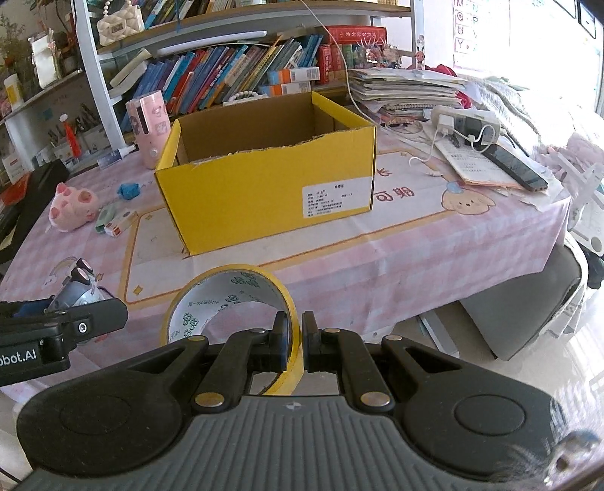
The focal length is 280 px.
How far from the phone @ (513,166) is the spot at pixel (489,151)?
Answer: 63 mm
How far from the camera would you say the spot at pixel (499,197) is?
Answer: 371 mm
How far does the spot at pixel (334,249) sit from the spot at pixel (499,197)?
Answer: 313 mm
